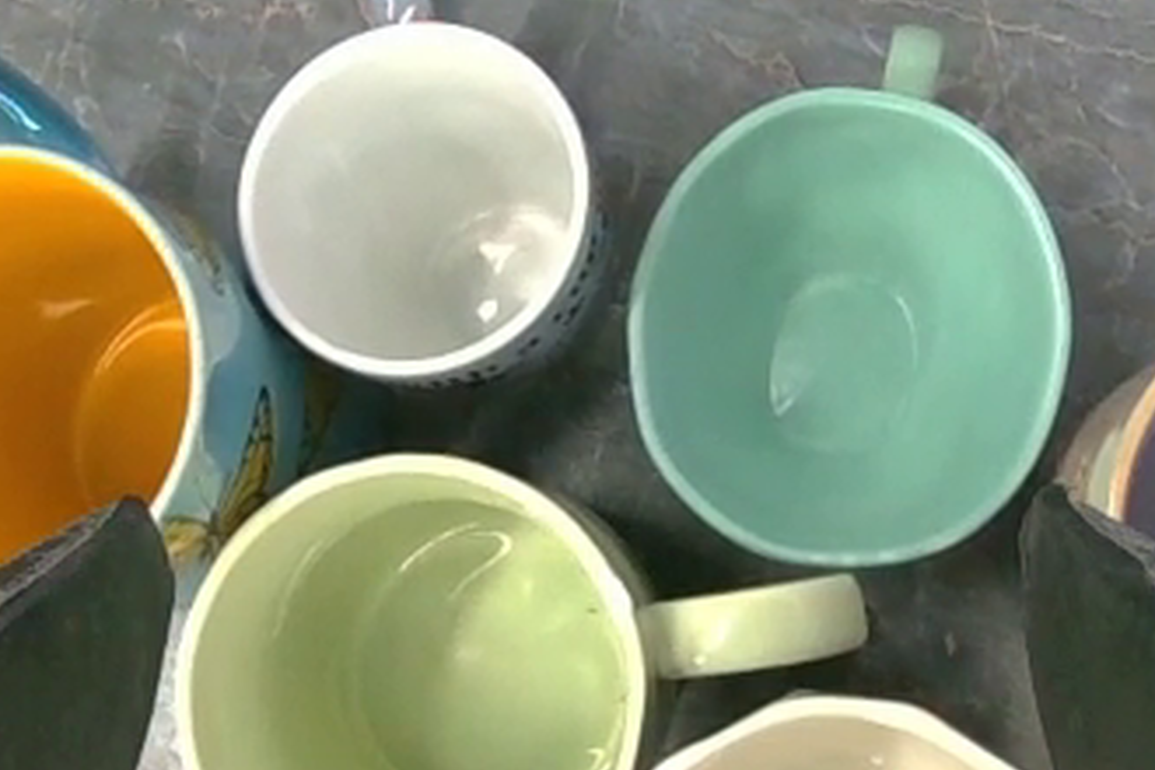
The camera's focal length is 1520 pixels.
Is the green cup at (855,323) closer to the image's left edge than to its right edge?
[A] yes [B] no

[B] no

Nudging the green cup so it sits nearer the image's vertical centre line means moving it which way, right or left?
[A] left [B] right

[A] left

